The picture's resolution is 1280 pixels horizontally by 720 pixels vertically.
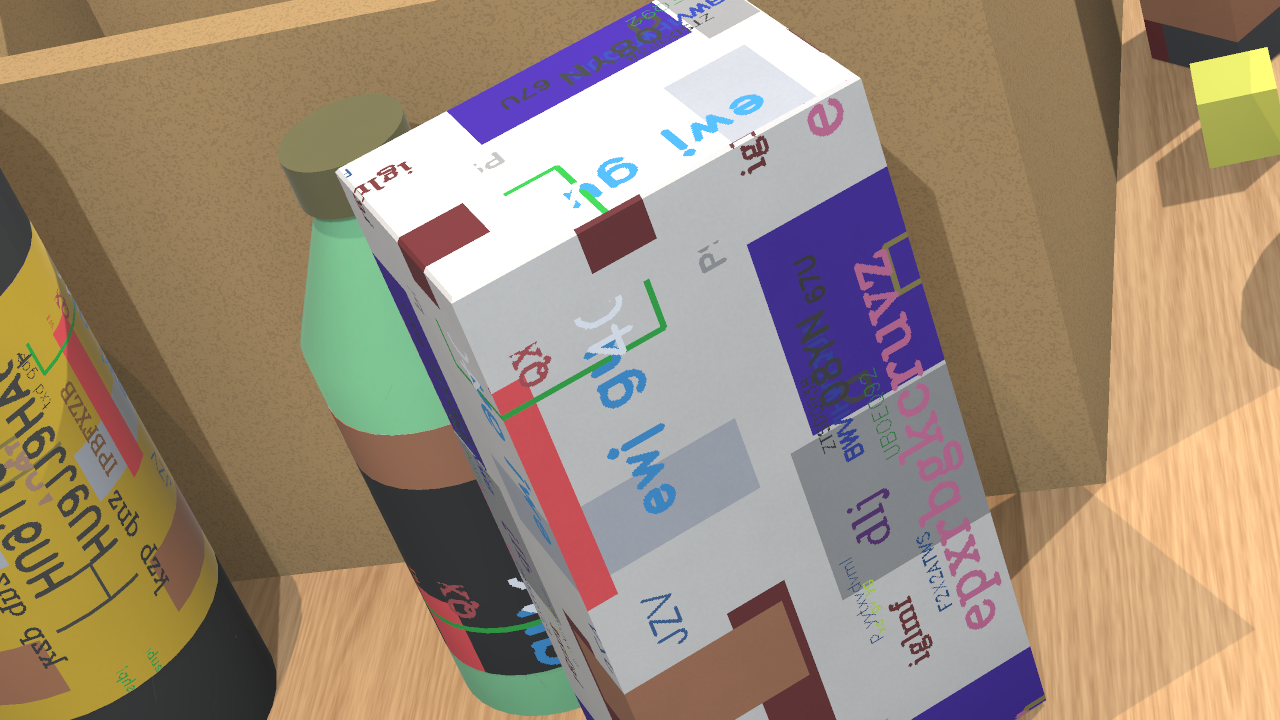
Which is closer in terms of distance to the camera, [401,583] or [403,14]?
[403,14]

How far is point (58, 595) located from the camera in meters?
0.589

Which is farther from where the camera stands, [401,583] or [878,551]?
[401,583]

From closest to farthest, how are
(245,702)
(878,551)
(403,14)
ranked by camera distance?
(878,551)
(403,14)
(245,702)

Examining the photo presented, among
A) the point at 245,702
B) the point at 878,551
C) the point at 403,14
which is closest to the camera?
the point at 878,551

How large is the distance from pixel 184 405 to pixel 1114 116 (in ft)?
0.949

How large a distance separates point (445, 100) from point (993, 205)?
0.131 meters

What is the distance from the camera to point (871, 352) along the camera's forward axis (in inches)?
19.67

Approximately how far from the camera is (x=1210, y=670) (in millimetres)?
561

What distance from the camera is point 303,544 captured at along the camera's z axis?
2.249 ft

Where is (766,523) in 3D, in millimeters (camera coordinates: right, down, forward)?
(26, 34, 507)

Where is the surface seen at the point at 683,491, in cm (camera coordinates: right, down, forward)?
(0.9, 2.7, 49.4)

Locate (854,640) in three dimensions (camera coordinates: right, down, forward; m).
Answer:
(0.047, 0.061, 0.533)

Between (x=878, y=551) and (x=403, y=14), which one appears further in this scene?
(x=403, y=14)

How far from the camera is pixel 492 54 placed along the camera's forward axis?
56.9 centimetres

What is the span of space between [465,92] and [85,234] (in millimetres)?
116

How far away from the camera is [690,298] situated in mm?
474

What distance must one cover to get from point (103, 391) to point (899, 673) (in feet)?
0.669

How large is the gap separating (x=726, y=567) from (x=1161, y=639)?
12.5 cm

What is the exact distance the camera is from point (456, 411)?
0.523 meters

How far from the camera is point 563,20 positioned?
22.03 inches

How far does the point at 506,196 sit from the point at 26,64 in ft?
0.610

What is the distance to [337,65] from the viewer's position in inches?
22.77
